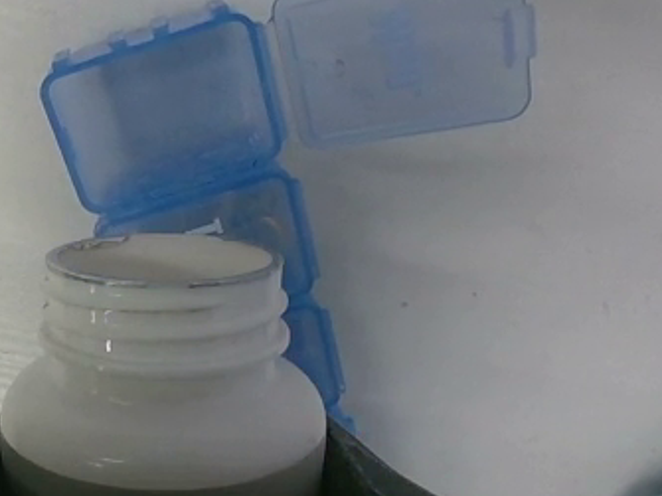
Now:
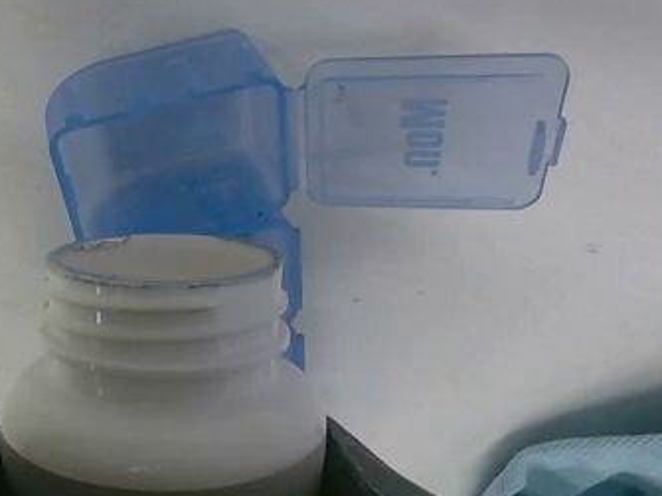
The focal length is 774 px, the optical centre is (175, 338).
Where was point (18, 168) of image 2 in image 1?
[41, 158]
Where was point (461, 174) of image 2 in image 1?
[442, 86]
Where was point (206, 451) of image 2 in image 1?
moved
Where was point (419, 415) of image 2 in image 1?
[509, 456]
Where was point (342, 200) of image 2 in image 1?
[334, 140]
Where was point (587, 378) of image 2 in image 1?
out of view
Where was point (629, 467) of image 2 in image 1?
out of view
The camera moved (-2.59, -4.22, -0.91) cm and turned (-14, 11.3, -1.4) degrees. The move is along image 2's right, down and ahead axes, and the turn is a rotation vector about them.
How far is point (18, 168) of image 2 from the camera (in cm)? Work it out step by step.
Match in image 1: (41, 158)
Lens distortion: small
With the camera's turn undone = (41, 158) rotated by (14, -11.3, 1.4) degrees = (-139, -83)
Disparity in y = -83 − 168 = -251 px
Pixels from centre = -83 − 338 = -421 px
Depth = (focal length × move down − pixels from centre × move ahead) ÷ disparity = (774 × (-4.22) − (-421) × (-0.91)) ÷ (-251) = (-3266.28 − 383.11) ÷ (-251) = -3649.39 ÷ (-251) = 14.5 cm
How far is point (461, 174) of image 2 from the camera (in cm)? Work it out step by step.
Match in image 1: (442, 86)
Lens distortion: small
With the camera's turn undone = (442, 86) rotated by (14, -11.3, 1.4) degrees = (309, -121)
Disparity in y = -121 − 174 = -295 px
Pixels from centre = -121 − 338 = -459 px
Depth = (focal length × move down − pixels from centre × move ahead) ÷ disparity = (774 × (-4.22) − (-459) × (-0.91)) ÷ (-295) = (-3266.28 − 417.69) ÷ (-295) = -3683.97 ÷ (-295) = 12.5 cm
